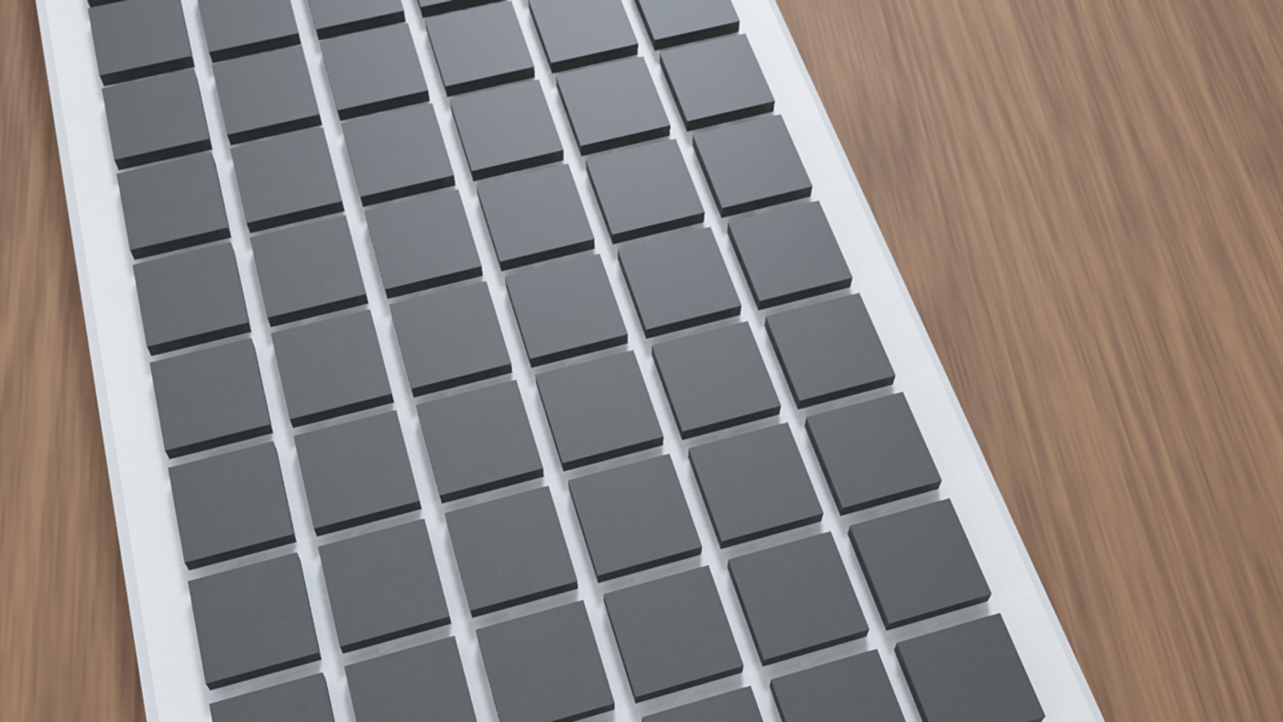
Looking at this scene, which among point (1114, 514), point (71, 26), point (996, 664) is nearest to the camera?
point (996, 664)

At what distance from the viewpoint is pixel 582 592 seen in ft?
0.772

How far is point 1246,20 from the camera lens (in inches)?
12.27

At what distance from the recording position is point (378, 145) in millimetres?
272

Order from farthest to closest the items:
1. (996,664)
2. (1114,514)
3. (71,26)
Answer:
(71,26)
(1114,514)
(996,664)

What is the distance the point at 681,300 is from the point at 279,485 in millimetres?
69

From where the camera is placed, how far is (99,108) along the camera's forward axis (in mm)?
279

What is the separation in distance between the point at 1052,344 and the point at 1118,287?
18 millimetres

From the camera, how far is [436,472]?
0.792 ft

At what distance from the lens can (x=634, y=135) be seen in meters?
0.275

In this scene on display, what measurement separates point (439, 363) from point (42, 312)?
75 mm

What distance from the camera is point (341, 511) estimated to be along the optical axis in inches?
9.36

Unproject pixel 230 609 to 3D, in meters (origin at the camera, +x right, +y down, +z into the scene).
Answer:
(-0.059, 0.036, 0.230)

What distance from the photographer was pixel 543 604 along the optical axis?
234 mm

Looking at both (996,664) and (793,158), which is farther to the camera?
(793,158)

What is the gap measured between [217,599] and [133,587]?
0.047 feet

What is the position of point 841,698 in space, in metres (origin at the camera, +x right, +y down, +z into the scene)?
(0.028, 0.047, 0.225)

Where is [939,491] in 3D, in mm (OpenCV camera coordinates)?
(45, 20, 244)

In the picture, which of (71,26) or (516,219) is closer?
(516,219)

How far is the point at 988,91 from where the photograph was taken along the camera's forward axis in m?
0.302

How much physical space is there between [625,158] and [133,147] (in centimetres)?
8.3

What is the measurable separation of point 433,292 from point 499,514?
1.68 inches
